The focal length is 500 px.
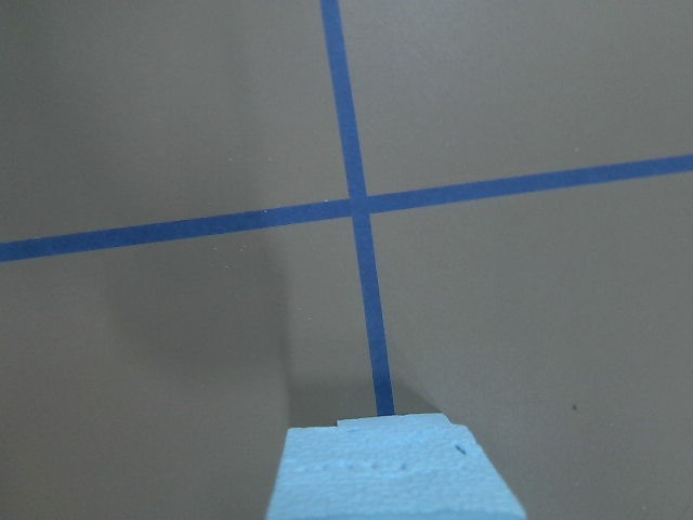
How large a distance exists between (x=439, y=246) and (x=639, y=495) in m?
0.193

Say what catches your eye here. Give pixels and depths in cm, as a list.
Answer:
- held block (396, 477): 18.4 cm

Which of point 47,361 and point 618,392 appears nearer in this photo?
point 47,361

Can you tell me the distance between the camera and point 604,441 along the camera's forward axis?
29.5cm

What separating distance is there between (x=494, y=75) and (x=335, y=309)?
0.514 feet

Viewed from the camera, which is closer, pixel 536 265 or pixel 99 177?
pixel 99 177

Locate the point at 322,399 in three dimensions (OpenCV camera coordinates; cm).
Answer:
(-1.3, 7.6, 27.7)

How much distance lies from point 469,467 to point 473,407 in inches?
3.85

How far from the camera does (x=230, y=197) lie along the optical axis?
267mm

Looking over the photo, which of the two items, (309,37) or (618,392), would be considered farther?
(618,392)

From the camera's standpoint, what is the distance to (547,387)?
0.290 m

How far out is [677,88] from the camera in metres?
0.290

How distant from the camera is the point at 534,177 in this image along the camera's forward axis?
0.283 meters

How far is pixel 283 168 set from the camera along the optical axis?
27.0 centimetres

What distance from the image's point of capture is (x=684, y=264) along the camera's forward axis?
295 millimetres

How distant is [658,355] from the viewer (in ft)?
0.971

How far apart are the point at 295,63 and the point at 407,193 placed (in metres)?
0.092

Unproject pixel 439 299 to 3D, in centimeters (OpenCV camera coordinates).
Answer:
(5.2, 2.1, 28.1)
